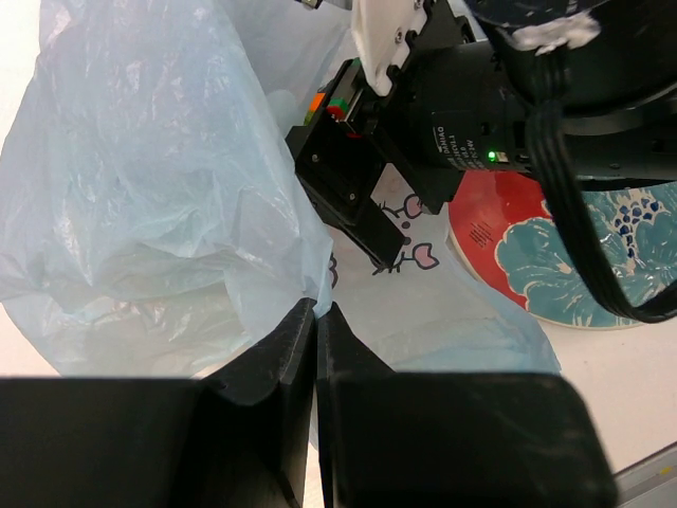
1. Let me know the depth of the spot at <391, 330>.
Around 29.3 cm.
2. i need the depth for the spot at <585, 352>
Around 30.5 cm.
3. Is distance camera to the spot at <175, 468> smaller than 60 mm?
Yep.
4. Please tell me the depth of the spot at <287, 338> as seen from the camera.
Around 10.3 cm.
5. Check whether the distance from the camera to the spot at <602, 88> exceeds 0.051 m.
Yep.
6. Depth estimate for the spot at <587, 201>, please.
Around 30.1 cm.
